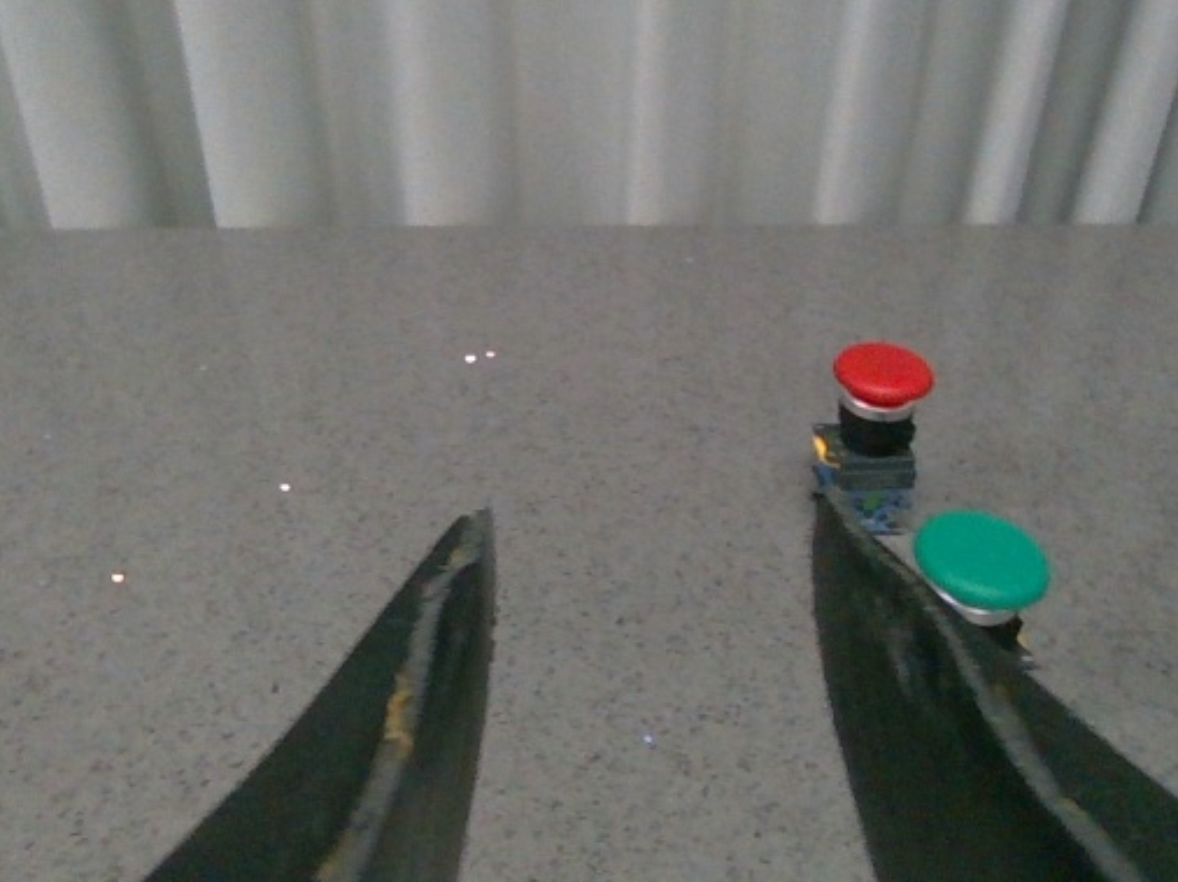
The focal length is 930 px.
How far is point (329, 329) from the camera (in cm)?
55.2
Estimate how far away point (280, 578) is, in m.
0.375
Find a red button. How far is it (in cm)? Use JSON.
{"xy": [883, 375], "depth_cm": 35.8}
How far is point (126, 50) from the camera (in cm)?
65.9
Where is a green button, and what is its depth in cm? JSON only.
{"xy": [981, 557], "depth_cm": 27.3}
